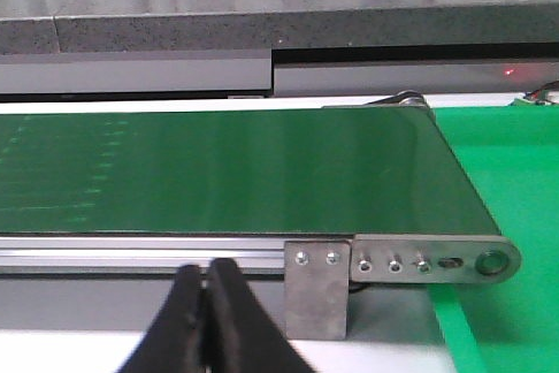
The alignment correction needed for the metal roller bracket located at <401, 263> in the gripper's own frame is 3.8 inches to the right and 3.2 inches down.
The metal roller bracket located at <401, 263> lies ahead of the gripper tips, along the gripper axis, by 5.9 inches.
